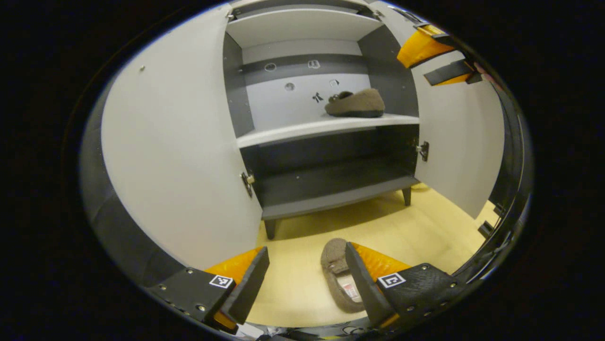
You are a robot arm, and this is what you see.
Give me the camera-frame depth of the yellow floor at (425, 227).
About 33.8 cm
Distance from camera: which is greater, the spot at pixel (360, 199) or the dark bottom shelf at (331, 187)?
The dark bottom shelf at (331, 187)
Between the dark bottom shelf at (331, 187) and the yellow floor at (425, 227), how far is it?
About 36.5 cm
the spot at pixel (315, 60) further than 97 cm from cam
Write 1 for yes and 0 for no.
0
